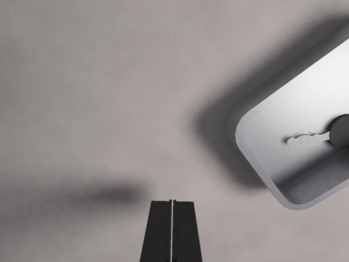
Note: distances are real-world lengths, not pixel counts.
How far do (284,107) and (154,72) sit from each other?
8.5cm

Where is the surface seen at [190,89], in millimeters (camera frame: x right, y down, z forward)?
(10, -26, 122)

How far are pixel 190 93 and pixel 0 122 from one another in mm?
125

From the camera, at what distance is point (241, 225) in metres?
0.15

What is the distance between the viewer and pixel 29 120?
0.13 m

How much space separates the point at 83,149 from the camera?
13.3cm

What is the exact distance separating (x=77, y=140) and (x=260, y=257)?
0.17m

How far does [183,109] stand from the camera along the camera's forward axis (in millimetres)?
126

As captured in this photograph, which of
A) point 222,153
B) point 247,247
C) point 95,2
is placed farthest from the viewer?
point 247,247

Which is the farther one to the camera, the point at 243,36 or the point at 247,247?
the point at 247,247

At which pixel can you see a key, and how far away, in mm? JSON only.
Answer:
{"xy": [331, 134], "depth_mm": 125}

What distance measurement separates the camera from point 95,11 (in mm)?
109

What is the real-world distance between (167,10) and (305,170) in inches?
5.44

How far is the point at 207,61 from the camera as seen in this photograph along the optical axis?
118mm

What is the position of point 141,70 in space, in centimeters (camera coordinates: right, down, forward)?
(-2.0, -3.7, 11.9)

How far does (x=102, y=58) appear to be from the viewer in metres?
0.12

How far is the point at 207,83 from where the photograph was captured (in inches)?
4.78

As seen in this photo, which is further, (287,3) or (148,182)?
(148,182)
